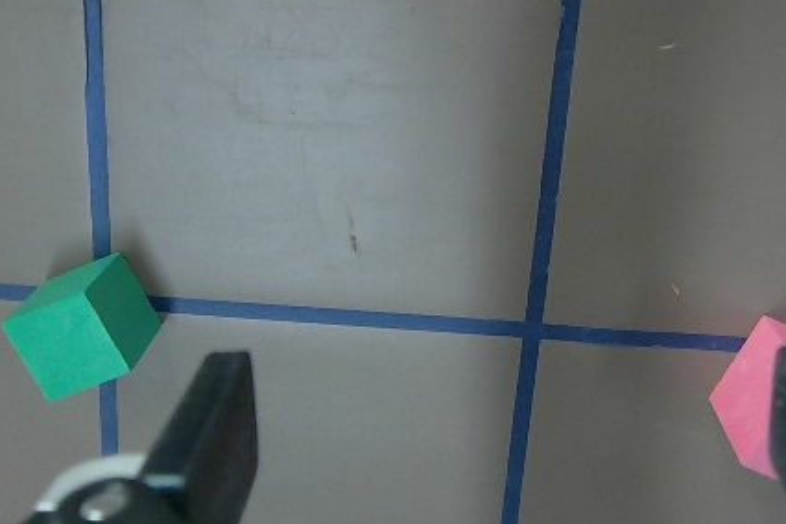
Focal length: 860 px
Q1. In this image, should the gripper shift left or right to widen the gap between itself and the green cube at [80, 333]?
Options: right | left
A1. right

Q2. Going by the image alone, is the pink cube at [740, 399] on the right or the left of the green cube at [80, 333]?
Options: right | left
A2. right

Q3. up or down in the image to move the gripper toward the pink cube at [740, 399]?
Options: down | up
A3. down

